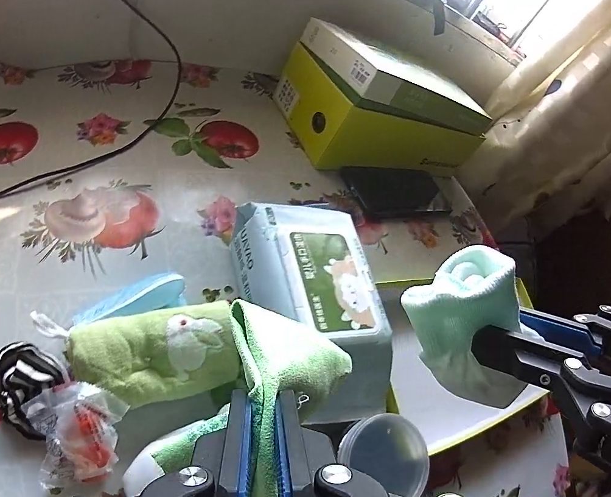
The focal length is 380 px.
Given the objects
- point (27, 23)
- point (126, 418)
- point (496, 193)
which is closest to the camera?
point (126, 418)

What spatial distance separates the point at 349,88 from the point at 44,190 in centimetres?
31.5

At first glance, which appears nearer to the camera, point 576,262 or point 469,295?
point 469,295

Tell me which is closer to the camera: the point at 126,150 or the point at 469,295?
the point at 469,295

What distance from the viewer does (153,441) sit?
20.9 centimetres

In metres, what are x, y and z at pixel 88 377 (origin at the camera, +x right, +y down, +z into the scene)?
(-0.123, 0.071, 0.178)

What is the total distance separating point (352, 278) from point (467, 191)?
1.404 ft

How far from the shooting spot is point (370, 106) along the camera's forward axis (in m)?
0.375

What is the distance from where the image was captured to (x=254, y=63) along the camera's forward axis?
0.490 meters

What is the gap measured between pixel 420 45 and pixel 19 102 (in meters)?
0.563

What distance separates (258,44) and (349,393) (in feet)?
1.475

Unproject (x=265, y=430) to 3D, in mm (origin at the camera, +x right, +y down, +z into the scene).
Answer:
(-11, 53, 100)

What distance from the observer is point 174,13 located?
1.244ft

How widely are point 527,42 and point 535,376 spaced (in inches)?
28.47

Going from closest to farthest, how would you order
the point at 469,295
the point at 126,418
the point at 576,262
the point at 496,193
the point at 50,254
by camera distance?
the point at 469,295 < the point at 126,418 < the point at 50,254 < the point at 496,193 < the point at 576,262

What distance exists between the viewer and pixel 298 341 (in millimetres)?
139

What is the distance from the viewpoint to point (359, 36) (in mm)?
420

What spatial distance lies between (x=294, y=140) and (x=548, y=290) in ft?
2.918

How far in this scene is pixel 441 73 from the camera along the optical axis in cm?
50.5

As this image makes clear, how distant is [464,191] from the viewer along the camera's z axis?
601mm

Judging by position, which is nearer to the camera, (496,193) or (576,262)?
(496,193)

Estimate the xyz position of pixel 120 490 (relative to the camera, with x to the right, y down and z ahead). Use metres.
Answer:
(-0.117, 0.153, 0.181)

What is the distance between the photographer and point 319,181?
42.7 cm
